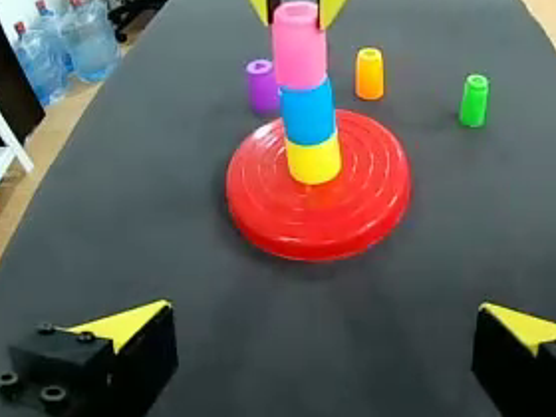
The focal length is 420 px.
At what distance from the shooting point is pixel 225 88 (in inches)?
20.69

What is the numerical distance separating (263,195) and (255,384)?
6.43 inches

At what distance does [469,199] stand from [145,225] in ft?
1.01

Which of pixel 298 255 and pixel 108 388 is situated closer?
pixel 108 388

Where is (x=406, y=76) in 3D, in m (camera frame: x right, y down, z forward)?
(0.158, -0.163, 0.484)

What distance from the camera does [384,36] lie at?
1.814 ft

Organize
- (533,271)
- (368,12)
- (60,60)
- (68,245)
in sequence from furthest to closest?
1. (60,60)
2. (368,12)
3. (68,245)
4. (533,271)

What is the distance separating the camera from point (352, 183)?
1.189ft

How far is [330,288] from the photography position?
0.33 m

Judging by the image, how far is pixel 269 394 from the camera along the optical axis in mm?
282

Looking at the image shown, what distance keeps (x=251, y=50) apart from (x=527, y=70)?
394 mm

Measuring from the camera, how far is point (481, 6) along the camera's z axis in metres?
0.58

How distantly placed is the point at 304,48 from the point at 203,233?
19.4cm

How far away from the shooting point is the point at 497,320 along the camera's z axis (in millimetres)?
96

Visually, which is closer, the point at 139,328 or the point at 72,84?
the point at 139,328

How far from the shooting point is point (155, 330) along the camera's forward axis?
103 millimetres

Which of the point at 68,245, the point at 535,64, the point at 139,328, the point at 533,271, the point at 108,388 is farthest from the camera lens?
the point at 535,64

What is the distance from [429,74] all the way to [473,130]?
0.11m

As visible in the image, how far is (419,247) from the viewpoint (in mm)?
336

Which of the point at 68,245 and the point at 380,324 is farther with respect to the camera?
the point at 68,245

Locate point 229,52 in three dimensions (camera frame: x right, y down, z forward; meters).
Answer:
(-0.076, -0.228, 0.587)

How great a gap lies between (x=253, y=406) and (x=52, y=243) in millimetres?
273

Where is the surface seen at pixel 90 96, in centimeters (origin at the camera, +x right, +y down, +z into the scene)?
(-96.4, -53.7, 191.9)
